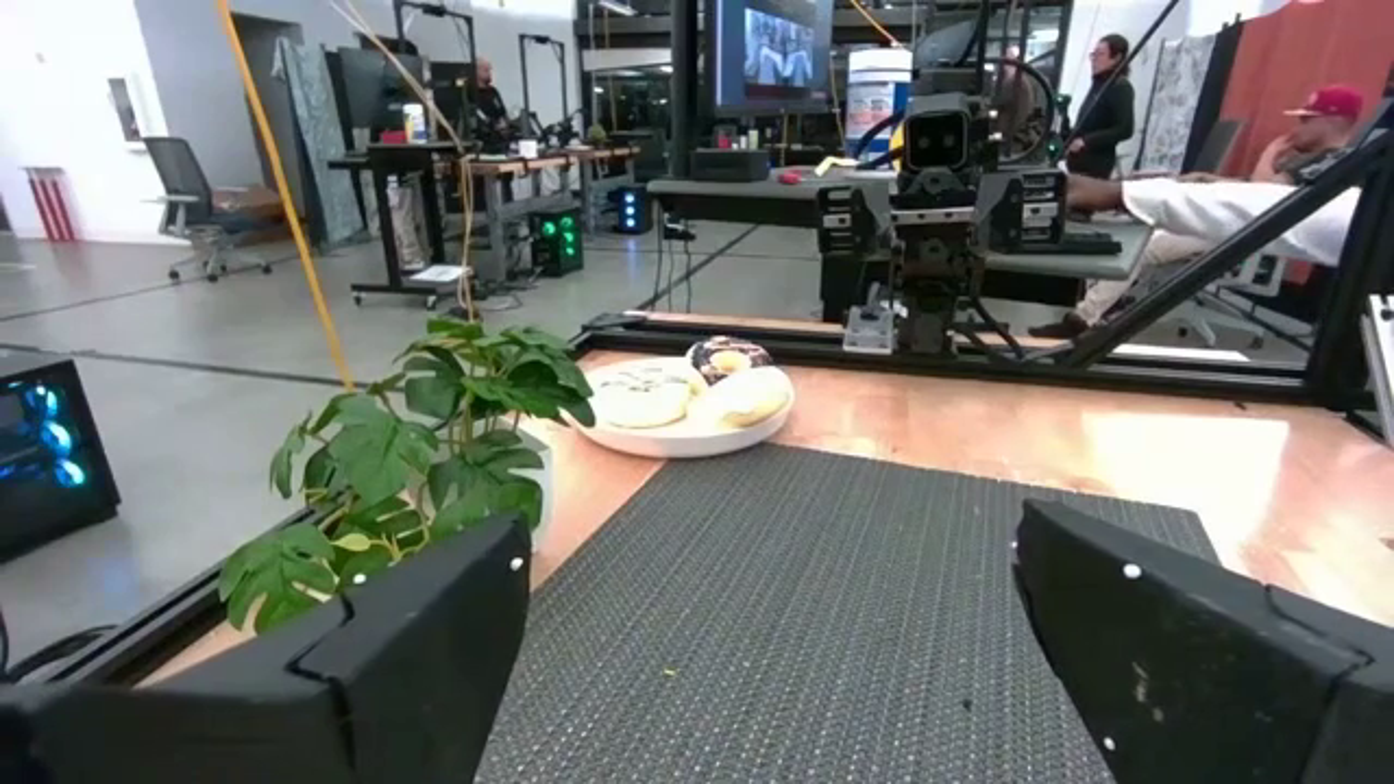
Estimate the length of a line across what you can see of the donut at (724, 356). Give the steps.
Real span ≈ 6.1 cm
Edge pixels: (694, 366), (756, 346)
Span in pixels = sqrt((756 - 694)^2 + (366 - 346)^2) = 65 px
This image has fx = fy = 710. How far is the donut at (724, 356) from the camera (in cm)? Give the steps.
Distance = focal length * real span / span in pixels = 710 * 6.1 / 65 = 66.6 cm
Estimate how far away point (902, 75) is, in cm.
122.8
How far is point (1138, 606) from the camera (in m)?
0.08
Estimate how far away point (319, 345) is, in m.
3.65
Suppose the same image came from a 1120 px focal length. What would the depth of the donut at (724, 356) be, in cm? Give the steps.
Distance = focal length * real span / span in pixels = 1120 * 6.1 / 65 = 105.1 cm
